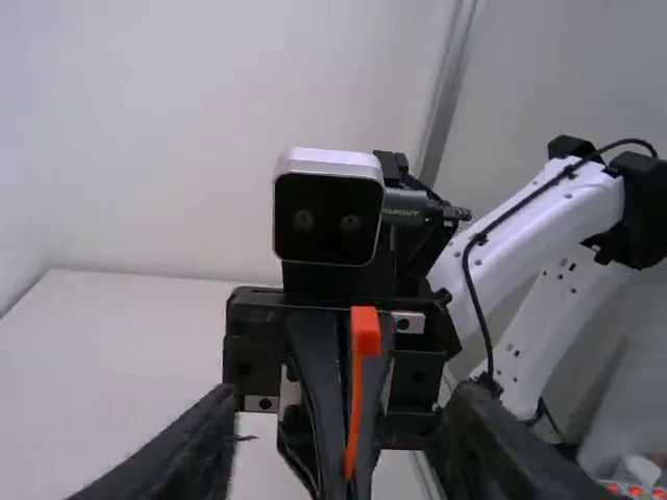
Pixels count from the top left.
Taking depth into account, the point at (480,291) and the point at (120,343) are sixty-four centimetres apart.
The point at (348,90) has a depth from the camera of eighty-two centimetres.
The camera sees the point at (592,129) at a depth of ninety centimetres.
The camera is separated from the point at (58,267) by eighty-eight centimetres.
